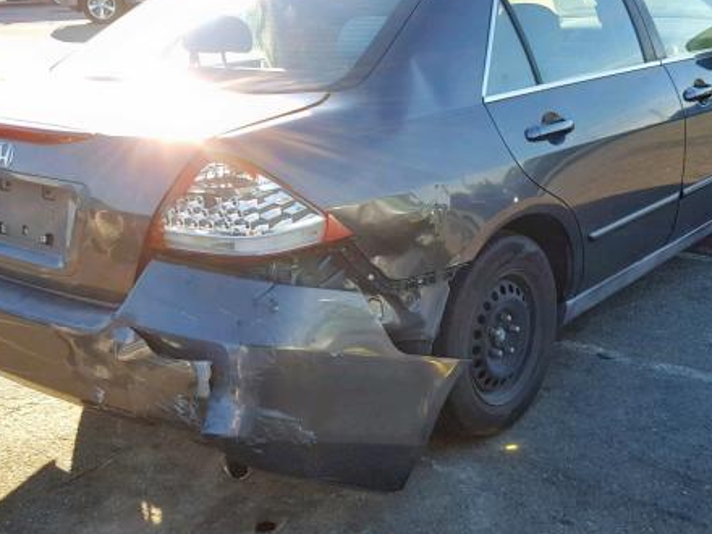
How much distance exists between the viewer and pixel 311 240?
245cm

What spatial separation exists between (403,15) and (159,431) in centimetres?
165

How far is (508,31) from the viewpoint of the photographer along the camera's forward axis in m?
3.23

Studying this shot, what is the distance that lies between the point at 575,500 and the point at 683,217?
68.0 inches

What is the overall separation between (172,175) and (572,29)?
5.88 feet

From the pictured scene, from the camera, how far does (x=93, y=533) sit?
2.88 metres

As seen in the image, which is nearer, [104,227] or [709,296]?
[104,227]

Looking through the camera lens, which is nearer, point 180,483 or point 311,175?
point 311,175

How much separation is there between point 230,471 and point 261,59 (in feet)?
4.31

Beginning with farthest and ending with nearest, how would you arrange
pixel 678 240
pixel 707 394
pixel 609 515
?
pixel 678 240 > pixel 707 394 > pixel 609 515

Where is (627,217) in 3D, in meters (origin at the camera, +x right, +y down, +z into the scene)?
(1.05, -0.19, 3.74)

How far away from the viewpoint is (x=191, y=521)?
9.55 feet

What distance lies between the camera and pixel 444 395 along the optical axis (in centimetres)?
275

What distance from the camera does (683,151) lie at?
4.00m

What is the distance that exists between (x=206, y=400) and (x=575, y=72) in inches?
73.8

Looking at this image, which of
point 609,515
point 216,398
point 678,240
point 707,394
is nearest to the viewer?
point 216,398

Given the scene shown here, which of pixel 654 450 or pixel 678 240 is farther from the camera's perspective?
pixel 678 240

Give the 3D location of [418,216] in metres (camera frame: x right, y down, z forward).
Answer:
(0.17, -0.14, 2.69)

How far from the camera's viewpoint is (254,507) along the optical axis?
2972 millimetres

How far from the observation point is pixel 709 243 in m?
5.23

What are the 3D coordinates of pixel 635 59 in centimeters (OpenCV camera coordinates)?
(110, -82, 378)

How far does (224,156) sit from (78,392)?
773mm

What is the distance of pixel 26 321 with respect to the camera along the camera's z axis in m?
2.67
